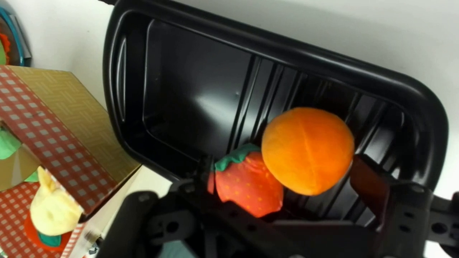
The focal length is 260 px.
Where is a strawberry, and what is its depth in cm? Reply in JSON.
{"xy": [249, 183], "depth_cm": 17.9}
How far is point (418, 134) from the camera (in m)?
0.133
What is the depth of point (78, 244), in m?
0.251
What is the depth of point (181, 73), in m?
0.227
